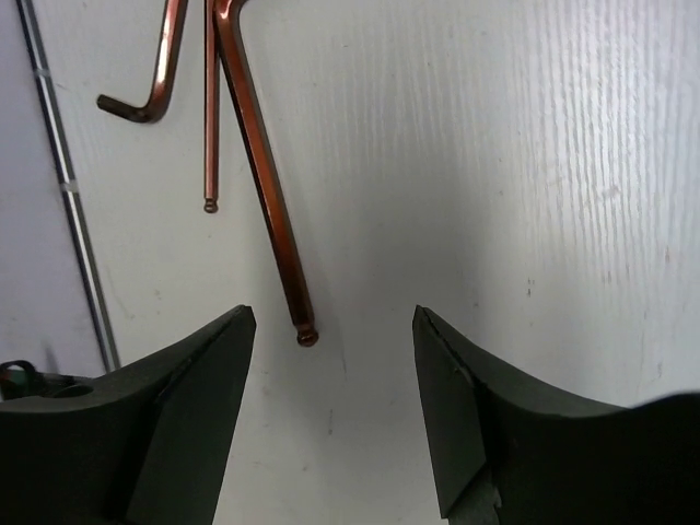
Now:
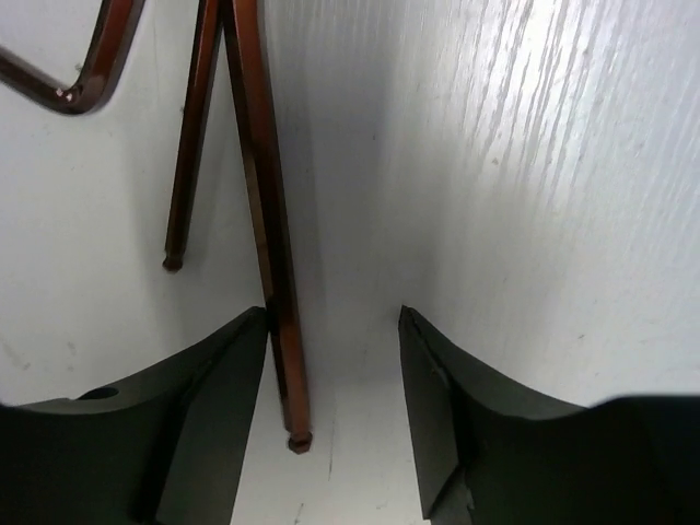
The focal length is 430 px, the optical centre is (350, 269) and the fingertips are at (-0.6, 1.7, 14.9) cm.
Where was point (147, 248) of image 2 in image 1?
[194, 200]
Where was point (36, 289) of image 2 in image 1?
[135, 252]
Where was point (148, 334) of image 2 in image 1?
[203, 271]
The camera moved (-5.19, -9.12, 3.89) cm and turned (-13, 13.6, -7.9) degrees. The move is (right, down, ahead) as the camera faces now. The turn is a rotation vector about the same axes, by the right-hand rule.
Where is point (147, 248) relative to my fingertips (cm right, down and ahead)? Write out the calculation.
Same point in image 1: (194, 200)
Lens distortion: small
With the camera's turn undone = (194, 200) rotated by (13, -13.6, 7.9) degrees = (68, 43)
Shift in y = 43 − 248 = -205 px
Pixels from centre = 43 − 269 = -226 px
Depth = (focal length × move down − pixels from centre × move ahead) / shift = (430 × (-9.12) − (-226) × 3.89) / (-205) = (-3921.6 − (-879.14)) / (-205) = -3042.46 / (-205) = 14.8 cm
Right of the camera = (x − centre x) × depth / focal length = (147 − 350) × 14.8 / 430 = -7.0 cm
Down from the camera = (y − centre y) × depth / focal length = (248 − 269) × 14.8 / 430 = -0.7 cm
Offset = (right, down, depth) − fingertips = (-7.0, -0.7, 14.8) − (-0.6, 1.7, 14.9) = (-6.4, -2.4, -0.1) cm
Between the fingers? no
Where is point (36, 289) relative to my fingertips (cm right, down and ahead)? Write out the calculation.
Same point in image 1: (135, 252)
Lens distortion: small
With the camera's turn undone = (135, 252) rotated by (13, -13.6, 7.9) degrees = (-15, 94)
Shift in y = 94 − 289 = -195 px
Pixels from centre = 94 − 269 = -175 px
Depth = (focal length × move down − pixels from centre × move ahead) / shift = (430 × (-9.12) − (-175) × 3.89) / (-195) = (-3921.6 − (-680.75)) / (-195) = -3240.85 / (-195) = 16.6 cm
Right of the camera ≈ -12.3 cm
Down from the camera ≈ 0.8 cm
Offset = (right, down, depth) − fingertips = (-12.3, 0.8, 16.6) − (-0.6, 1.7, 14.9) = (-11.7, -0.9, 1.7) cm
Between the fingers? no
